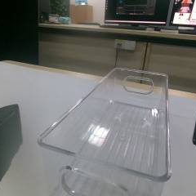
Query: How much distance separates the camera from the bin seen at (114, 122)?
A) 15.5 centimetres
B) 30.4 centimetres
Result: B)
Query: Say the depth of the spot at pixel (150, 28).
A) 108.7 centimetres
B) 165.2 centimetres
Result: B)
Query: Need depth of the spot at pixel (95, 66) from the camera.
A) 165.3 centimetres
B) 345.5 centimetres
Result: A)
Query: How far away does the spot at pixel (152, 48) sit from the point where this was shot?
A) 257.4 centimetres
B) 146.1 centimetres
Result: B)
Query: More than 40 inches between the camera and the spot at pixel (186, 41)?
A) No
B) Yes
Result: B)
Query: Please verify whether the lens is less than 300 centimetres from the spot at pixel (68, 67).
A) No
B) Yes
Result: B)
